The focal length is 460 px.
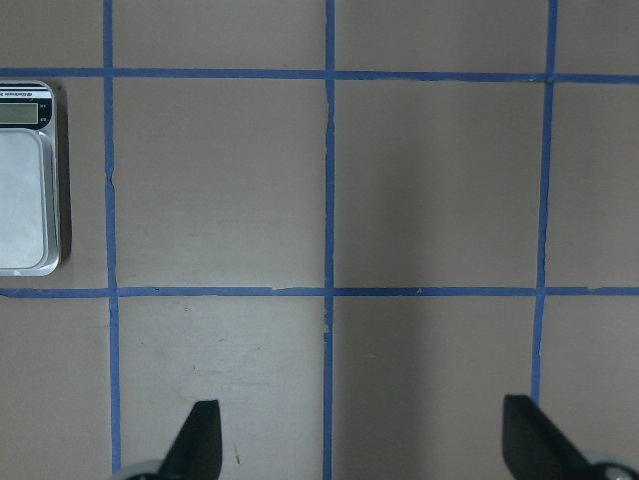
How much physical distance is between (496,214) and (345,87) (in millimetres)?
221

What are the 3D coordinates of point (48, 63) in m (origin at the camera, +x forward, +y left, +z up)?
(0.502, 0.298, 0.194)

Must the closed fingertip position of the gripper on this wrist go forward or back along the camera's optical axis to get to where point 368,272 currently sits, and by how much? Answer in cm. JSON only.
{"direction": "forward", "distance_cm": 36.4}

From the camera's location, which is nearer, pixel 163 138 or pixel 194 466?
pixel 194 466

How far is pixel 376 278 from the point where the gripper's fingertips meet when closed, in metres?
0.368

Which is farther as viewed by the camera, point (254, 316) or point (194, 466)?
point (254, 316)

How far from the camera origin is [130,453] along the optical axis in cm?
53.0

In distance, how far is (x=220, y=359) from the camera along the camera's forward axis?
526 millimetres

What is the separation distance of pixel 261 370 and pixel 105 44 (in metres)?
0.398

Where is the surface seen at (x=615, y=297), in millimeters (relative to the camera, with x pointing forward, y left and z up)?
(533, -339, -64)

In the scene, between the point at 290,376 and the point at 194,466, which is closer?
the point at 194,466

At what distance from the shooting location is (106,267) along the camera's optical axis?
1.697 ft

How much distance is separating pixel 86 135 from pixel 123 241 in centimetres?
12.2

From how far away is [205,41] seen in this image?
50.5cm

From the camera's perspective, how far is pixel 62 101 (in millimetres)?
505

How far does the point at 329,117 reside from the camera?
0.513 meters

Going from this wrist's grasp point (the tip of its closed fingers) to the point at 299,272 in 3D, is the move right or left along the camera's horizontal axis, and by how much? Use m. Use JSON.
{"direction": "left", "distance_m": 0.039}

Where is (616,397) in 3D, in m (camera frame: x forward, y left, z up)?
(0.540, -0.345, -0.182)

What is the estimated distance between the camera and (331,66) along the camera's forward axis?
51.0 cm

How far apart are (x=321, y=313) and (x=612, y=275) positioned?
337mm

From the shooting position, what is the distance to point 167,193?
1.686 feet

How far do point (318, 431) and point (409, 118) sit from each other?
0.370 m

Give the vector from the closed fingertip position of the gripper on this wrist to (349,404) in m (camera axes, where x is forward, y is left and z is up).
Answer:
(0.373, -0.020, -0.130)

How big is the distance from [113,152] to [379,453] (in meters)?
0.455

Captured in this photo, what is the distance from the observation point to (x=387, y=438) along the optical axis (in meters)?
0.537
